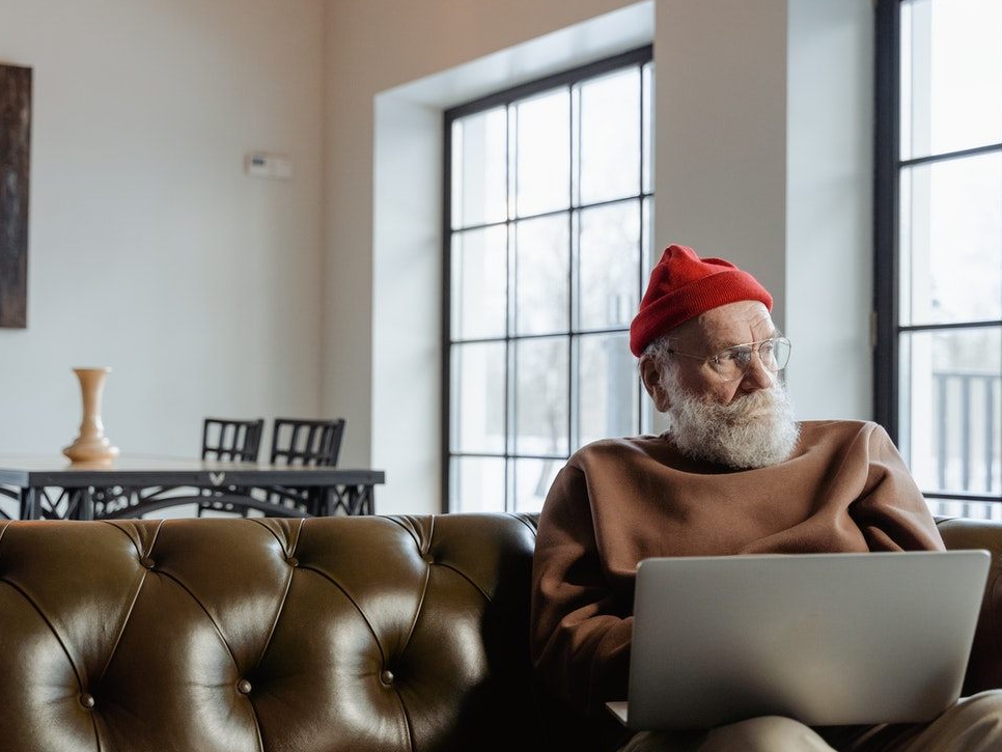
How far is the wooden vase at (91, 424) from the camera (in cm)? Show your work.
Edges: (90, 367), (90, 465)
Real size ≈ 34.6 cm
Size in pixels = 465 - 367 = 98 px
Focal length ≈ 1270 px
Distance = focal length × real size / size in pixels = 1270 × 34.6 / 98 = 448.4 cm
